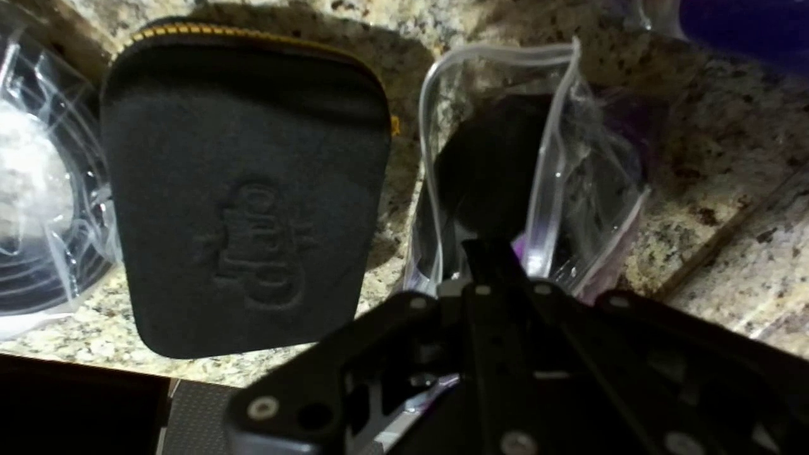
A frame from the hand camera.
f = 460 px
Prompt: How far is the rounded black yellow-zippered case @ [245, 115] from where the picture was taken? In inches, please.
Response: 5.8 in.

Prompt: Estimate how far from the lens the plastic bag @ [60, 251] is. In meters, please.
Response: 0.179 m.

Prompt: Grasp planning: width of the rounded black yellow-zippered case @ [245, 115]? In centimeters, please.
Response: 8.9 cm.

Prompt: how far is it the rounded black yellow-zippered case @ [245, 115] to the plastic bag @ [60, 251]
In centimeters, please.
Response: 9.8 cm.

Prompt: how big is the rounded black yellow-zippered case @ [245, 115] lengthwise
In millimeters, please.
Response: 131 mm.

